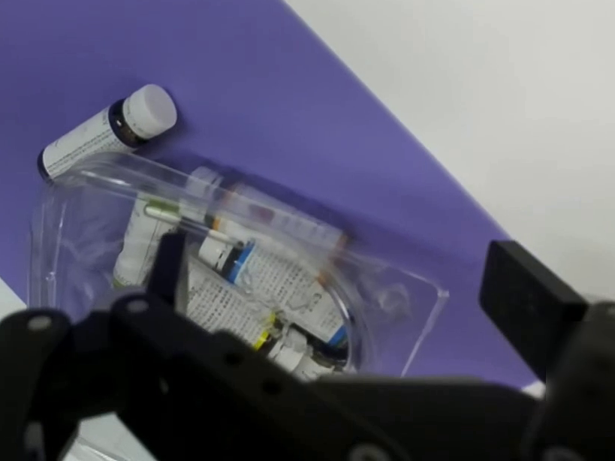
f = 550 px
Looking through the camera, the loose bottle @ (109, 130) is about 25.0 cm away.
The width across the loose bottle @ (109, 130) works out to 2.0 cm.
